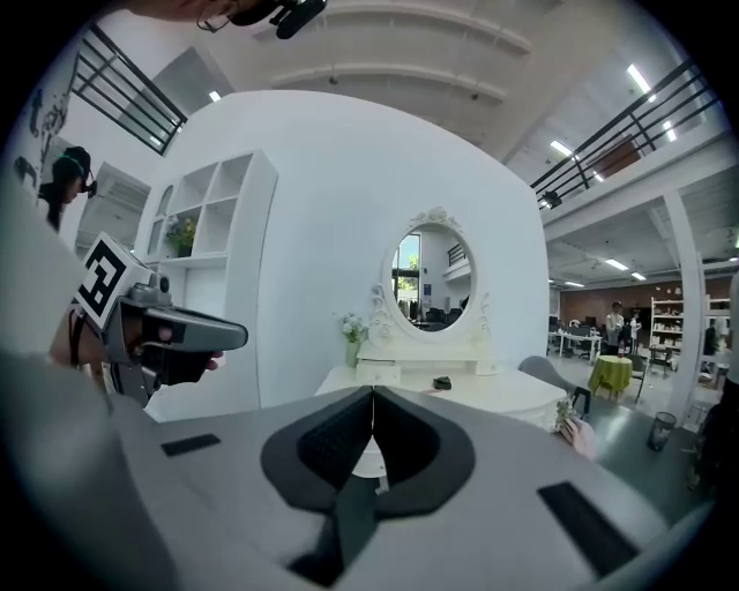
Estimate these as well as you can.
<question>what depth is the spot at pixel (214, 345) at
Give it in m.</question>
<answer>0.139</answer>
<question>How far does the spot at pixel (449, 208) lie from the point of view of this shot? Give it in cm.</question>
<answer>90.6</answer>
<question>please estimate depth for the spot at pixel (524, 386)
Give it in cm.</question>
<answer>55.5</answer>
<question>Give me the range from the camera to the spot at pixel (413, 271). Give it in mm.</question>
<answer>909</answer>
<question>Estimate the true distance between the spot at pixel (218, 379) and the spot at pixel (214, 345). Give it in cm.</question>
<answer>76.9</answer>
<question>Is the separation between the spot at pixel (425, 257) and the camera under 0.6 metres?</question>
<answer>no</answer>
